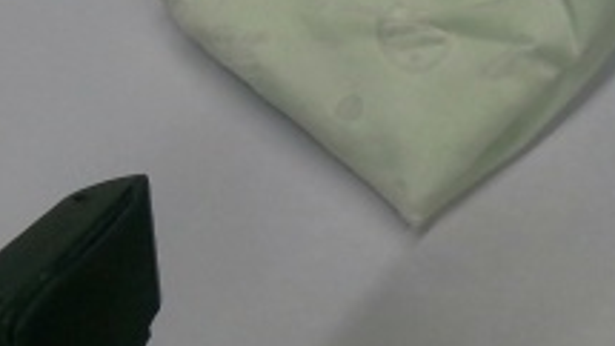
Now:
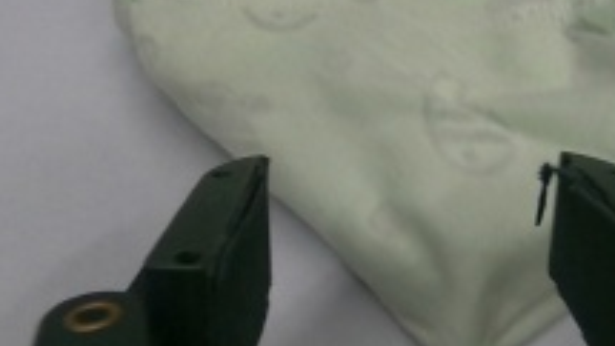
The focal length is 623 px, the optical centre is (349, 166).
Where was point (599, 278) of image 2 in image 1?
on the gripper
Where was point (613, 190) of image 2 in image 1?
on the gripper
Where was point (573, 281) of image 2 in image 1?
on the gripper
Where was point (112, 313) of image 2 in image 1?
on the gripper
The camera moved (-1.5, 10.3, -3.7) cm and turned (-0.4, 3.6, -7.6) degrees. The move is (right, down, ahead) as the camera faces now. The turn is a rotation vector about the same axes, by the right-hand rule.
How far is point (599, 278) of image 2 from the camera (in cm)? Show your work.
Match in image 1: it moves with the camera, so can't triangulate
Depth by eye ≈ 8.1 cm
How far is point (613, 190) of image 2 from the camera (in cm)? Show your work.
Match in image 1: it moves with the camera, so can't triangulate
Depth by eye ≈ 8.3 cm
